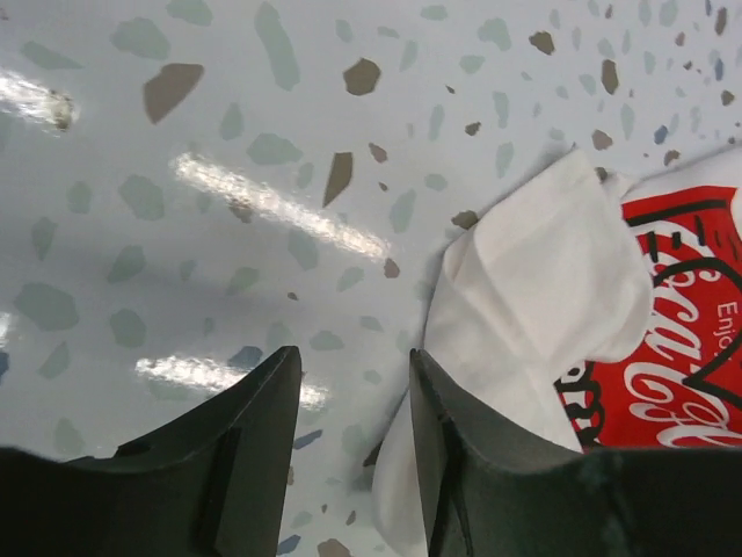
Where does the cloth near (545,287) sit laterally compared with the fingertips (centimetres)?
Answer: right by 10.0 centimetres
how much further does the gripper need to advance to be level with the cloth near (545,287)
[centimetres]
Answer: 8.2 centimetres
